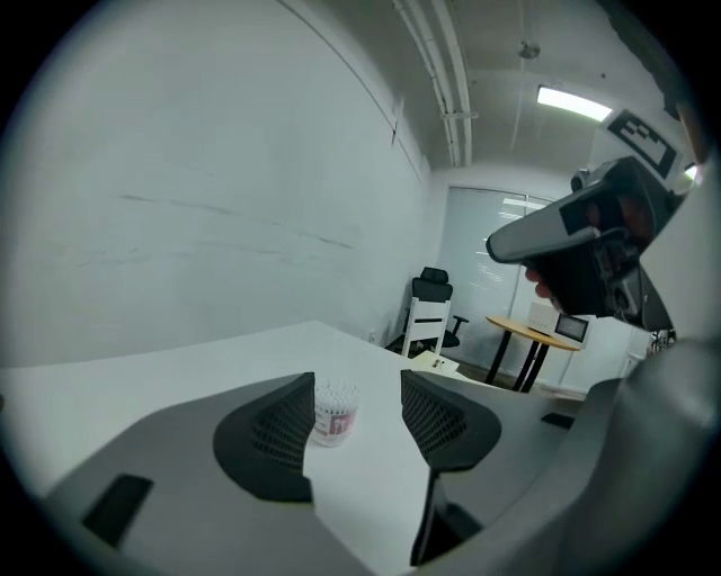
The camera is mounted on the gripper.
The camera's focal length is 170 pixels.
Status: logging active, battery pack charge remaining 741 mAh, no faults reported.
Question: I need to know which is nearer the camera, the cotton swab container located at (335, 412) or pixel (264, 203).
Answer: cotton swab container located at (335, 412)

Question: ok so pixel (213, 361) and pixel (472, 241), which one is further away from the camera in this shot
Answer: pixel (472, 241)

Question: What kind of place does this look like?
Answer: It looks like an indoor office or lab room with plain white walls.

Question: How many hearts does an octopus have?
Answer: An octopus has three hearts.

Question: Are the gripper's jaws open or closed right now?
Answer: The gripper is open, with a clear gap between its two jaws.

Question: What distance separates pixel (447, 280) from the cotton swab container located at (335, 412), in metres? Round it. Leave out the unit.
Answer: 2.1

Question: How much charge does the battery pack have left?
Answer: The battery pack has 741 mAh of charge remaining.

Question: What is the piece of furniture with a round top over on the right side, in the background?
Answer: It is a small table with a light wooden top and dark legs.

Question: Depth reading at pixel (461, 249), in metres? Round it. Leave out the unit.
Answer: 2.0

